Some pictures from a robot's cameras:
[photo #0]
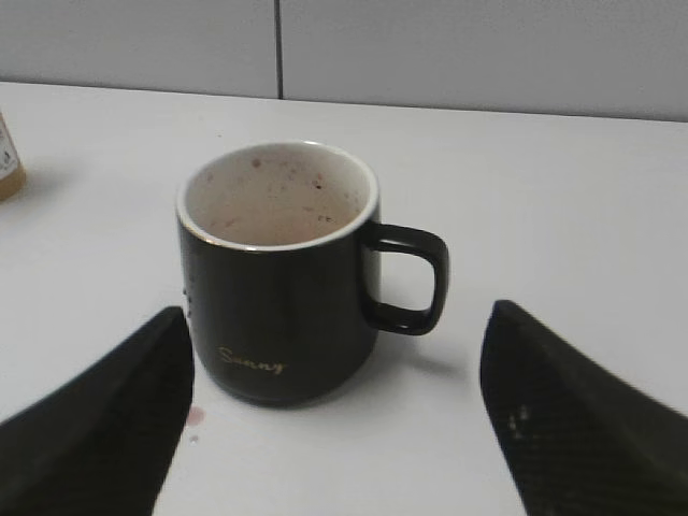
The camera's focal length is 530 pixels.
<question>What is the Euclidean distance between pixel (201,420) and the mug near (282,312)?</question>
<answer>I get 7 centimetres.</answer>
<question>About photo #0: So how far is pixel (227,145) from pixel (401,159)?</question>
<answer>Approximately 13 centimetres.</answer>
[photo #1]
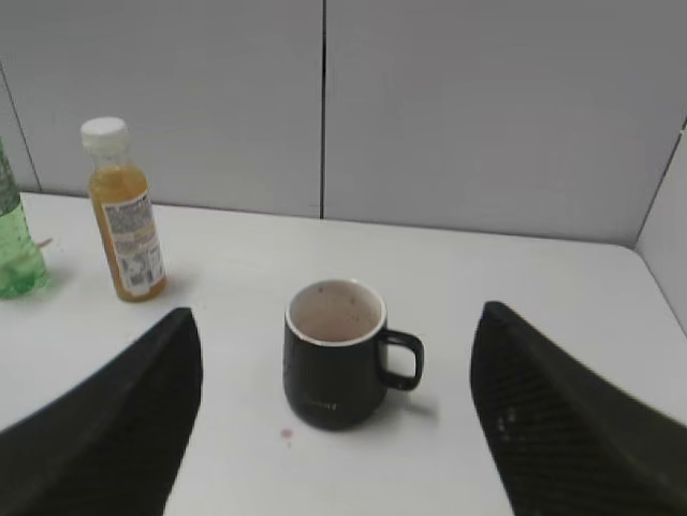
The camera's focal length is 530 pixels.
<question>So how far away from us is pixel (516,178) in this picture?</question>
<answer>Roughly 62 centimetres.</answer>
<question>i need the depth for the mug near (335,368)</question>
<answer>It's roughly 39 centimetres from the lens.</answer>
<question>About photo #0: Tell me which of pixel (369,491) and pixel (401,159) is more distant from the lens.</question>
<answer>Pixel (401,159) lies farther out.</answer>
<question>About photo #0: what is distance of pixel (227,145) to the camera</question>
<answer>41 centimetres.</answer>
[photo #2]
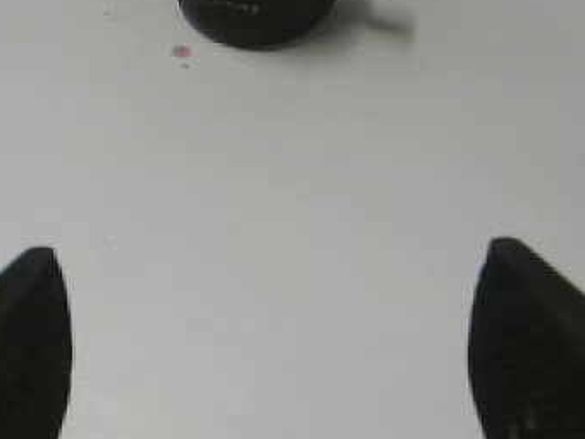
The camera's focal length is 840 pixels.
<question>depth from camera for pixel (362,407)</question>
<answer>34 centimetres.</answer>
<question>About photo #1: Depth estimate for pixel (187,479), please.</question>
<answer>Depth: 39 centimetres.</answer>
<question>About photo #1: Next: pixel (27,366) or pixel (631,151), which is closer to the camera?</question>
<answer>Pixel (27,366), it seems.</answer>
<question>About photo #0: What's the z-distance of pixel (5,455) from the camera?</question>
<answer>The camera is 7 centimetres from pixel (5,455).</answer>
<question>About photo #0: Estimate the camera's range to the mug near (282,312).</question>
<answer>Somewhere near 20 centimetres.</answer>
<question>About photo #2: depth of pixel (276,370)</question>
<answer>Somewhere near 35 centimetres.</answer>
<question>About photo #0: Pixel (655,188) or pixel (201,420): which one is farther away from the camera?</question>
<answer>It would be pixel (655,188).</answer>
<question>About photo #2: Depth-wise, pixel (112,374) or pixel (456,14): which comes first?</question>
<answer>Pixel (112,374), it seems.</answer>
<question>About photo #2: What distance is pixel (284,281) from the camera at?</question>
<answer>Around 37 centimetres.</answer>
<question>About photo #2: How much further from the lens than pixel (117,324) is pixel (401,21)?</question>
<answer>Depth difference is 10 centimetres.</answer>
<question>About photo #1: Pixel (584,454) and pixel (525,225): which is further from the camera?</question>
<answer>Pixel (525,225) is farther.</answer>
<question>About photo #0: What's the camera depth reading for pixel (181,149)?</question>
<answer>40 centimetres, roughly.</answer>
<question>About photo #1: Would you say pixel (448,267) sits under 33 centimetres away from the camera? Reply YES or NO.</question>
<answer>NO</answer>
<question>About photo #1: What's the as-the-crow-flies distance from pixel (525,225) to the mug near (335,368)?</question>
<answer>37 centimetres or so.</answer>
